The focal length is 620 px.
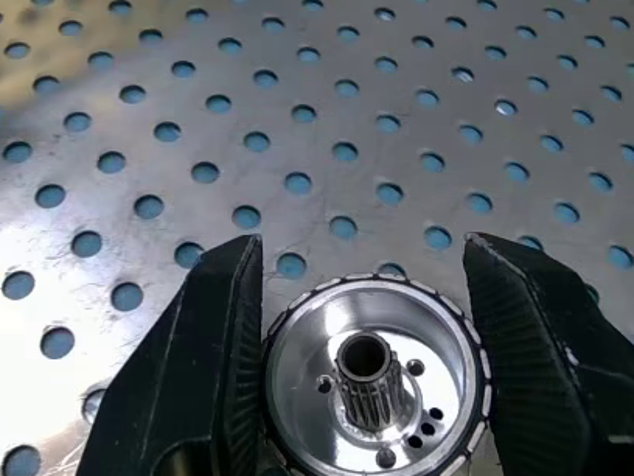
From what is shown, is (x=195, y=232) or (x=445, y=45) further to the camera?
(x=445, y=45)

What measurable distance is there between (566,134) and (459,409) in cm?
9.8

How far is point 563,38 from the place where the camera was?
18.1cm

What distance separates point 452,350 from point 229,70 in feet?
0.318

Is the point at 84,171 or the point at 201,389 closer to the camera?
the point at 201,389

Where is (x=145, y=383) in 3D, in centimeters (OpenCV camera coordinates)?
(-1.9, 1.6, 6.7)

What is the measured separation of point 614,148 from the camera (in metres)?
0.161

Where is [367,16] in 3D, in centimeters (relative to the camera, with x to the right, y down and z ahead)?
(1.5, -6.5, 17.5)

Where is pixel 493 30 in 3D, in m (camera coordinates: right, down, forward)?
(0.053, -0.062, 0.179)

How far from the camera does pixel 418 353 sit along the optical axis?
0.099 metres

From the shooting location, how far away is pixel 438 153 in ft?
0.501

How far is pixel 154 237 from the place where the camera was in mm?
131

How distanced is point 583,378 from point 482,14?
0.144 m

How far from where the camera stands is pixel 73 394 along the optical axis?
11.4cm

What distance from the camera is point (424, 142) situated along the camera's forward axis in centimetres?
15.4

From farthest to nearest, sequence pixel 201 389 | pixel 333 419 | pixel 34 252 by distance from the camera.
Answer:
pixel 34 252
pixel 333 419
pixel 201 389

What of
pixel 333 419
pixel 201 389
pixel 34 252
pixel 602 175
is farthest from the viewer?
pixel 602 175

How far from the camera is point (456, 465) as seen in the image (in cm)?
8.8

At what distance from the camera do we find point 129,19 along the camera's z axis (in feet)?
0.534

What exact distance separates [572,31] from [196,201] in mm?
127

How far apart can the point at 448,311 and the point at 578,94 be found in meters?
0.102

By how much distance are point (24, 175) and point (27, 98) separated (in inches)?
0.92

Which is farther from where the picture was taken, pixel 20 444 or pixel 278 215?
pixel 278 215
